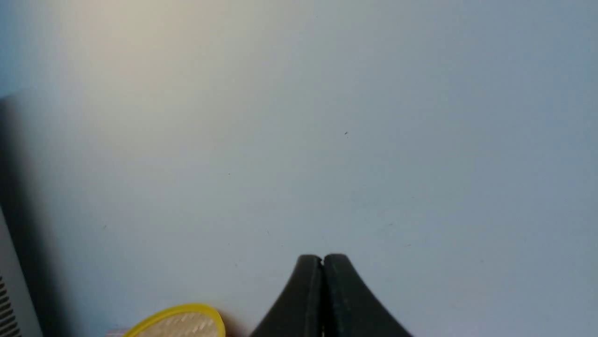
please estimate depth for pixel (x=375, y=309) 8.4 cm
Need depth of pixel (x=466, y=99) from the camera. 30.9 cm
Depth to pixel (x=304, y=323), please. 7.9 cm
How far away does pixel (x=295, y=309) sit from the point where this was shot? 8.5 cm
